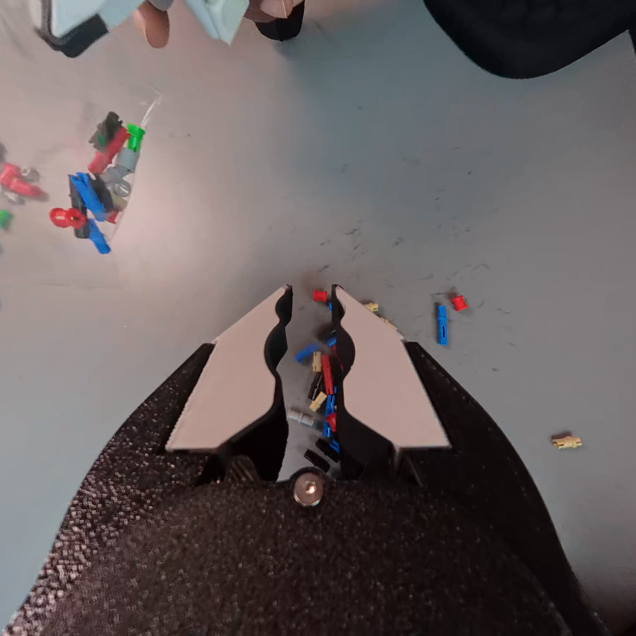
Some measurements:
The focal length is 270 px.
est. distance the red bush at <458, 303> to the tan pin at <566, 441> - 96 mm
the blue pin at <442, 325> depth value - 160 mm
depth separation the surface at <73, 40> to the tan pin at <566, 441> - 69 mm
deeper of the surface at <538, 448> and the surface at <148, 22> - the surface at <538, 448>
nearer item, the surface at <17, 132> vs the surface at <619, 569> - the surface at <619, 569>
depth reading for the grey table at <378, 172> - 178 mm
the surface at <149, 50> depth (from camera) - 193 mm
